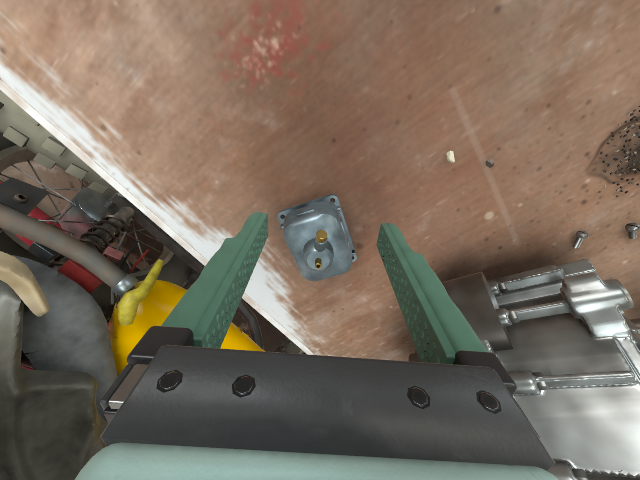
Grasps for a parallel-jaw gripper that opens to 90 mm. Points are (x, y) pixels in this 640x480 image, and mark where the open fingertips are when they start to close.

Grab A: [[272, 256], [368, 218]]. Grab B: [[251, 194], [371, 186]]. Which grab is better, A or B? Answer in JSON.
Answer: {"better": "A", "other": "misses"}

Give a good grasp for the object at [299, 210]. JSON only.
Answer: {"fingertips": [[280, 252], [361, 227]]}

